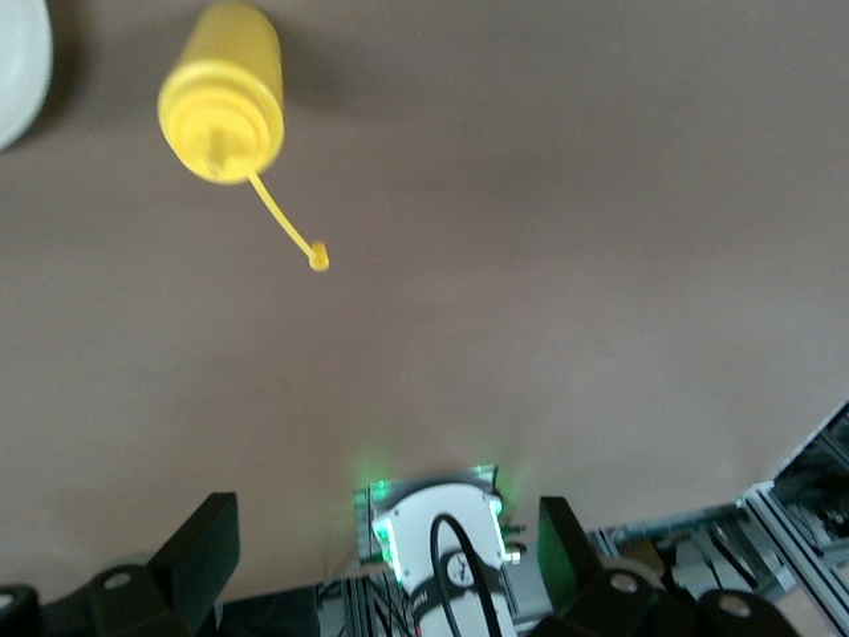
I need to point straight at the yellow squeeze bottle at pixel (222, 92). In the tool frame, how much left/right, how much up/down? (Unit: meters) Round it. Left 0.07 m / up 0.14 m.
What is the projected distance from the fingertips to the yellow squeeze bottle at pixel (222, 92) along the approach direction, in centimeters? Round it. ~5 cm.
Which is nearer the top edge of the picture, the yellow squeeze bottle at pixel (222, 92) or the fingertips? The yellow squeeze bottle at pixel (222, 92).
